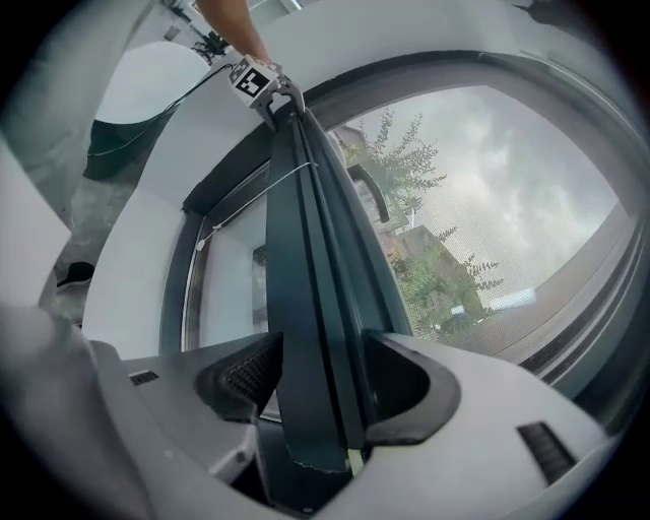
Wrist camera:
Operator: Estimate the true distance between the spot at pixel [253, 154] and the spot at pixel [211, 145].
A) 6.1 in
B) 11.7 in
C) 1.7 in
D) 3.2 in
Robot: A
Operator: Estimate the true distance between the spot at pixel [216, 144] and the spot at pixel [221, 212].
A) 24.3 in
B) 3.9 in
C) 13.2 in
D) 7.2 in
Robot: C
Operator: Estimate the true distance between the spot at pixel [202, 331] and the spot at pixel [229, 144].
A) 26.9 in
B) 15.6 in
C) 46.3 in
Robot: A
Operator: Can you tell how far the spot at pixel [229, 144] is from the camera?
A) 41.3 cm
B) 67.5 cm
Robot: A
